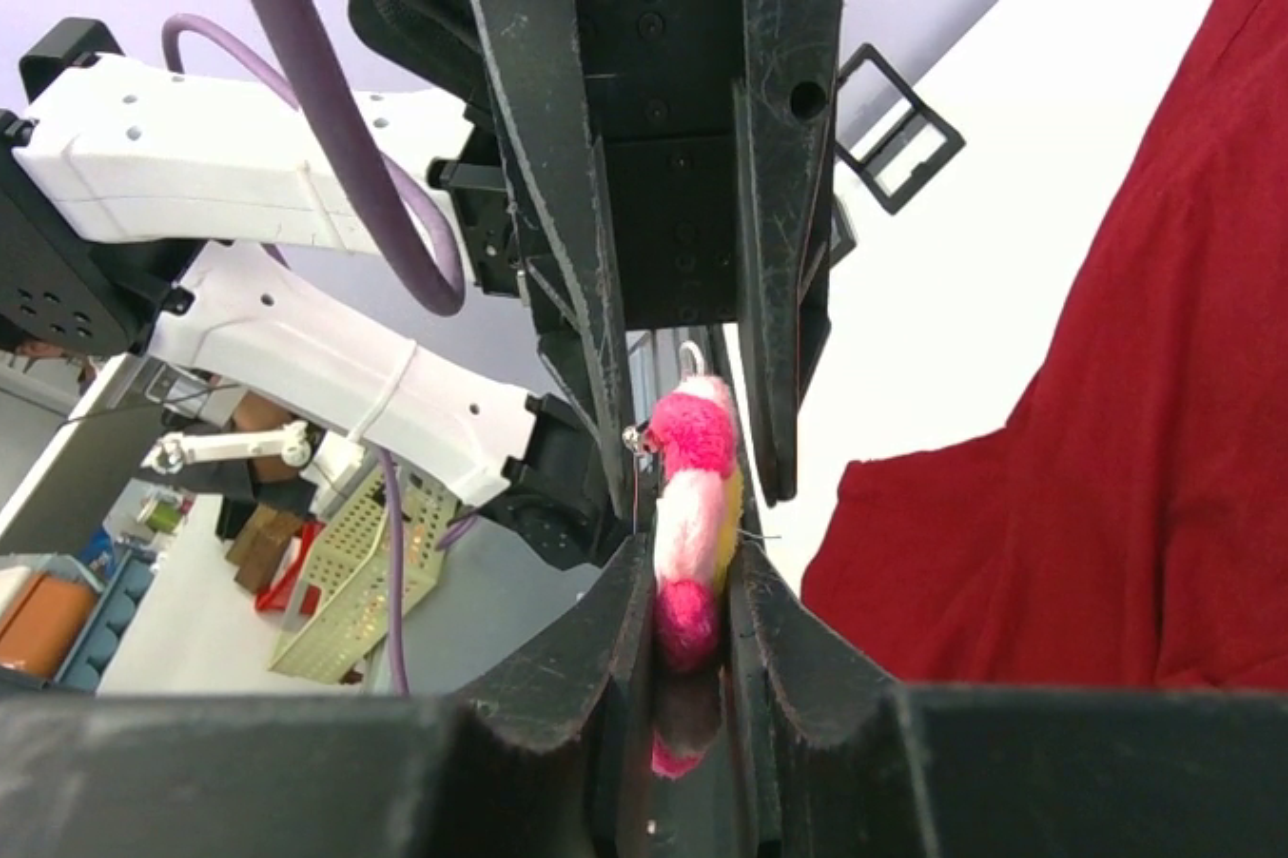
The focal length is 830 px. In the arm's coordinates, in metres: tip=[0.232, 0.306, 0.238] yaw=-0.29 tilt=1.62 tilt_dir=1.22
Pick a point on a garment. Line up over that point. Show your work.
Garment: pixel (1226, 522)
Where the gripper would land: (1209, 852)
Gap right in the image ≈ 0.052 m
Gap up in the image ≈ 0.104 m
Image right, in the arm's axes = (cos(yaw), sin(yaw)) = (cos(-0.29), sin(-0.29)) = (0.958, -0.286)
Image up, in the arm's axes = (-sin(yaw), cos(yaw)) = (0.286, 0.958)
Move = gap right * image right + gap up * image up = 0.052 * (0.958, -0.286) + 0.104 * (0.286, 0.958) = (0.080, 0.085) m
New position = tip + move = (0.232, 0.306) + (0.080, 0.085) = (0.312, 0.391) m
Distance to move = sqrt(0.080^2 + 0.085^2) = 0.117 m
Already lined up (within 0.02 m)? 0.117 >= 0.02, so no
